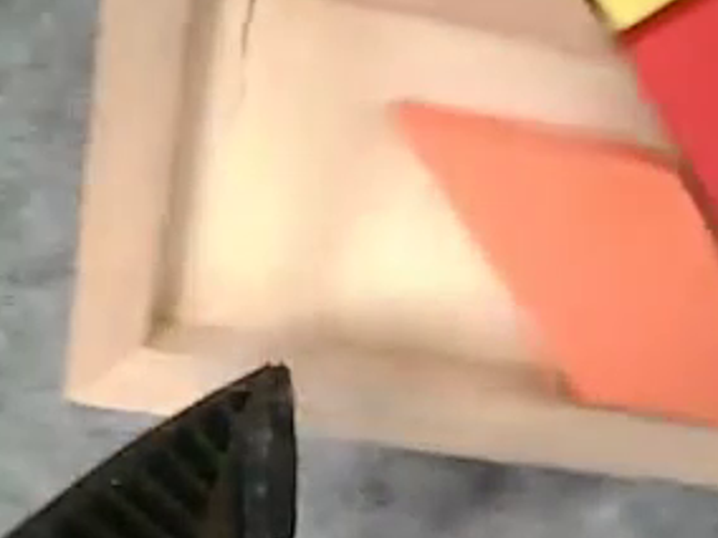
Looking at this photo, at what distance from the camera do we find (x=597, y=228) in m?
0.143

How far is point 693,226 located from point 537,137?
0.077 ft

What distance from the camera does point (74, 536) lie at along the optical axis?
0.096 m

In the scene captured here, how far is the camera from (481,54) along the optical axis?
137 mm

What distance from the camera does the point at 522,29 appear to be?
0.134m

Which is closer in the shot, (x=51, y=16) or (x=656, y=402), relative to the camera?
(x=51, y=16)

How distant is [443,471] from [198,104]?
0.221 feet

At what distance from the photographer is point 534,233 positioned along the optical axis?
14.3cm

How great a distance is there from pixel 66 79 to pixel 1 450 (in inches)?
2.28

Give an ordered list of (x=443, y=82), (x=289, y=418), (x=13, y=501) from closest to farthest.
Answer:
(x=289, y=418) → (x=443, y=82) → (x=13, y=501)

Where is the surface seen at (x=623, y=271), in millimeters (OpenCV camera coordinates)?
(34, 0, 146)

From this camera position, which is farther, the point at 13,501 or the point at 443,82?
the point at 13,501

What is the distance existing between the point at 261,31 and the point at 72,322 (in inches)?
1.95

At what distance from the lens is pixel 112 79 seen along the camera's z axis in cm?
13.1

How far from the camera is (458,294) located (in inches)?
6.01

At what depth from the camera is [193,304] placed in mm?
153

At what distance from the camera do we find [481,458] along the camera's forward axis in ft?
0.557

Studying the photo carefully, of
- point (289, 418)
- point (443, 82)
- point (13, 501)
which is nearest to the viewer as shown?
point (289, 418)

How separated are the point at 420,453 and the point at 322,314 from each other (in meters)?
0.029

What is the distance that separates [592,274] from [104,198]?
0.062m

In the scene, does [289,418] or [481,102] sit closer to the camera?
[289,418]

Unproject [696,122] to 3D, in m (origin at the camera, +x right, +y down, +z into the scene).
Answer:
(0.041, -0.018, 0.136)

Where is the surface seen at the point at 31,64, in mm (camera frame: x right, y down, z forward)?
(-40, -25, 138)
